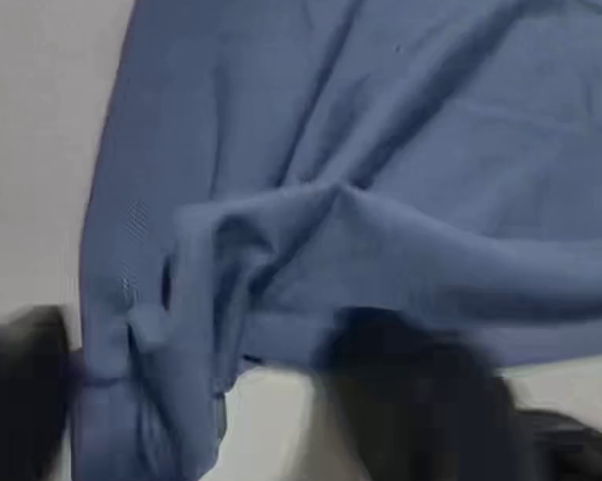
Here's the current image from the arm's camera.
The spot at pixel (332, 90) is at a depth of 18.6 cm.
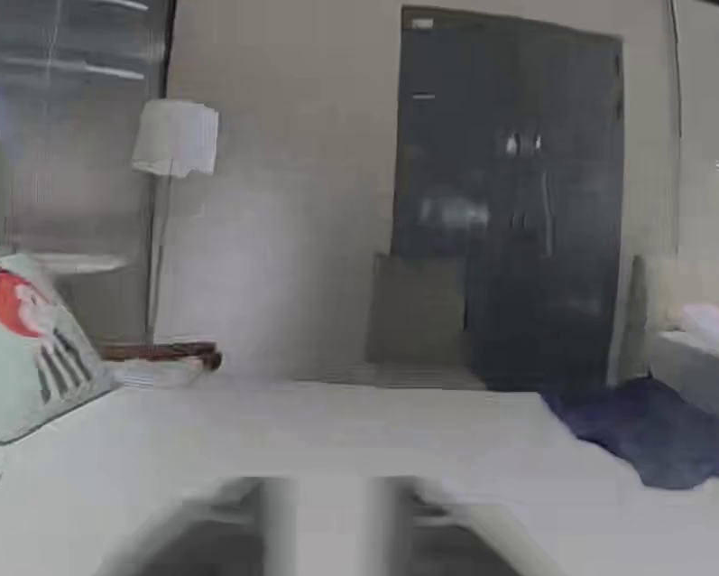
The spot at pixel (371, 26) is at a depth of 275.8 cm.
